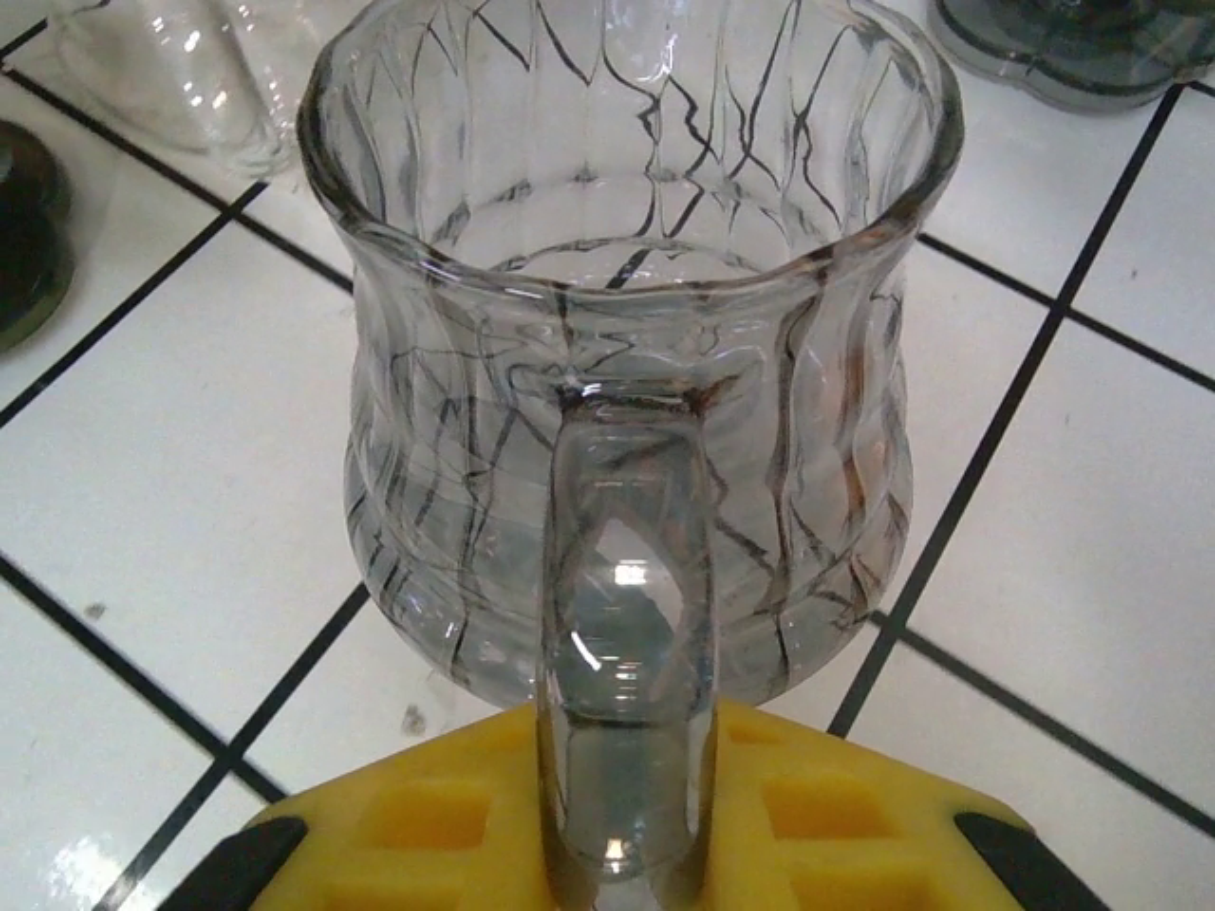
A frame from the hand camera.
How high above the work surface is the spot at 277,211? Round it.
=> It's 0 inches up.
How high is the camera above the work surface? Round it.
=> It's 6 inches up.
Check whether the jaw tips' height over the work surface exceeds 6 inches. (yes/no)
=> no
